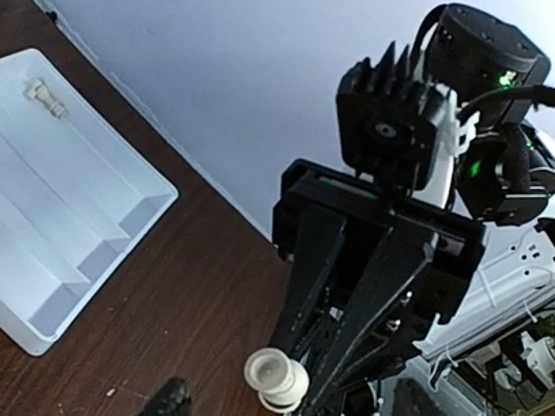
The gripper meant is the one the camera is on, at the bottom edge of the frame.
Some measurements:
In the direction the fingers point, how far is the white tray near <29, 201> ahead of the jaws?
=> Approx. 30.0 centimeters
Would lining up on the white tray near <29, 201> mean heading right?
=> No
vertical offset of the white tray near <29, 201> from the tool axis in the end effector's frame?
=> Down 12.1 centimeters
